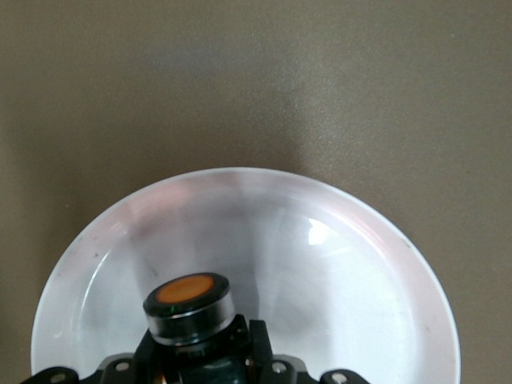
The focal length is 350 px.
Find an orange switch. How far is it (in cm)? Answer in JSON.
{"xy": [187, 309], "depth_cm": 12.7}
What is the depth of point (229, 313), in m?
0.136
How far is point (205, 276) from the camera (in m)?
0.146
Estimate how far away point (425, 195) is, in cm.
15.0
